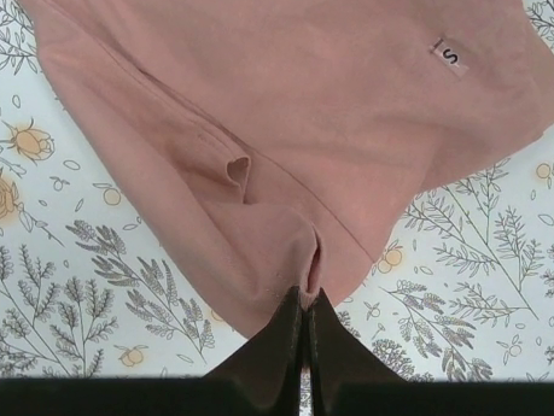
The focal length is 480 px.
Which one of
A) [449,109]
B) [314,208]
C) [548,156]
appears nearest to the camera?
[449,109]

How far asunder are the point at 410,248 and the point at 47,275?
0.208m

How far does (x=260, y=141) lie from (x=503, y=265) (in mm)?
164

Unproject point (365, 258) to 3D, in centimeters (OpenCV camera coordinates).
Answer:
(4.6, 2.7, 24.5)

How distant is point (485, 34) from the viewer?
0.200m

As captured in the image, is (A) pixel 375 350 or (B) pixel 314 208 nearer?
(B) pixel 314 208

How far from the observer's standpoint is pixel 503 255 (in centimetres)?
27.1

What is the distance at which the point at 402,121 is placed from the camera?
0.216 m

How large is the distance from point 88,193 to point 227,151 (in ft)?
0.279

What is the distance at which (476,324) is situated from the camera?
28.3 centimetres

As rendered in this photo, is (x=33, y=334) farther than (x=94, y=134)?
Yes

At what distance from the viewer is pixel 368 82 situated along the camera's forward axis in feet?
0.698

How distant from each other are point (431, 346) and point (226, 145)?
0.177m

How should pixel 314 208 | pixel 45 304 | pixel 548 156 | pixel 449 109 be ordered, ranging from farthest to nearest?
pixel 45 304, pixel 548 156, pixel 314 208, pixel 449 109

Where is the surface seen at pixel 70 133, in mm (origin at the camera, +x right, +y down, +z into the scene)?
(-106, -38, 254)

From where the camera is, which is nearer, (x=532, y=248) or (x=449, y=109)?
(x=449, y=109)

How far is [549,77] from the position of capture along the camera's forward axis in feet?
0.722

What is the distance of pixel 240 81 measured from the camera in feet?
0.727

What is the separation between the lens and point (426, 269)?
27.3cm

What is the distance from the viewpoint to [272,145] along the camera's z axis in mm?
228

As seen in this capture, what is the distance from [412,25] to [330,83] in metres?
0.042

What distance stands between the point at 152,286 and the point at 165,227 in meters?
0.068

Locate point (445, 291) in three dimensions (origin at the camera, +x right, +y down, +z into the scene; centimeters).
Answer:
(10.2, 5.0, 27.7)
